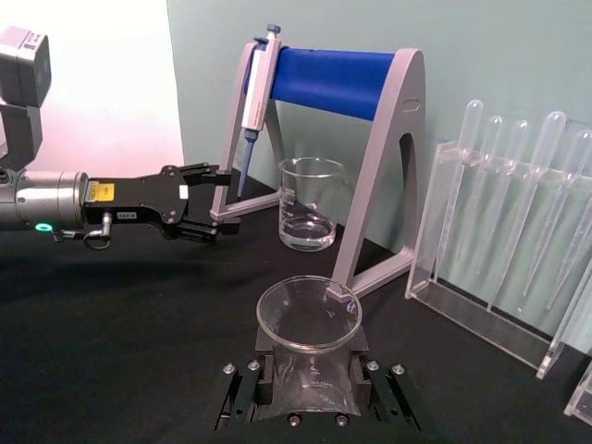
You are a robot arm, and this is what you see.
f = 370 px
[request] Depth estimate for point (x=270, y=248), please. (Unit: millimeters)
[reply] 533 millimeters
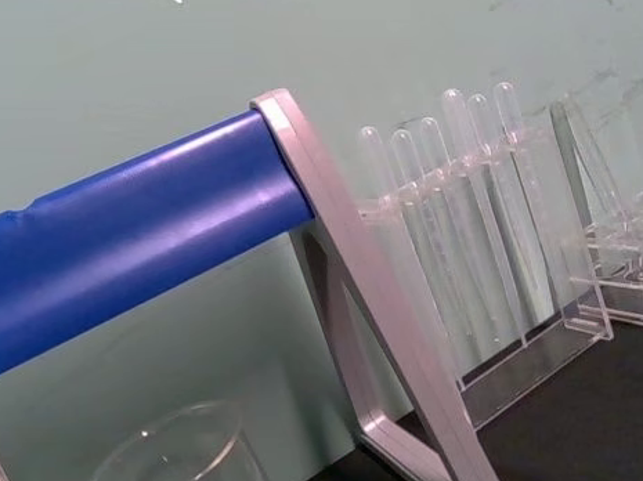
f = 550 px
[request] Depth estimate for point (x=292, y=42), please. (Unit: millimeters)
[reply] 461 millimeters
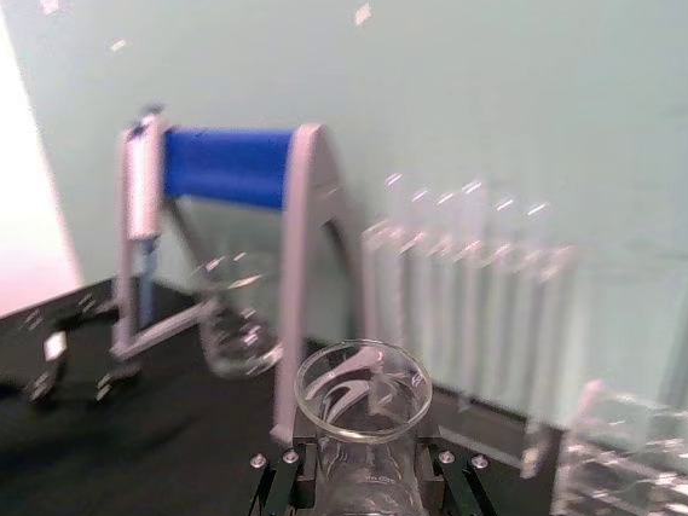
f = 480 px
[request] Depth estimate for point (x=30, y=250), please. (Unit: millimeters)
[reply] 975 millimeters
